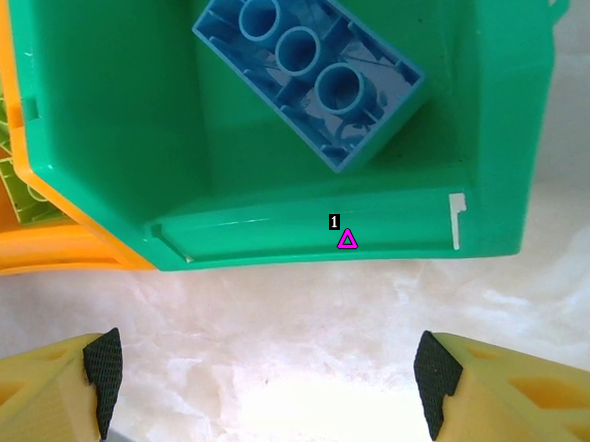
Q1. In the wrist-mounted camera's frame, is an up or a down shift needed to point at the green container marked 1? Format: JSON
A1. {"value": "up"}

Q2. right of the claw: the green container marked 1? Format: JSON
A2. {"value": true}

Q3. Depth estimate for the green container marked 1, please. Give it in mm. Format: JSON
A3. {"value_mm": 119}

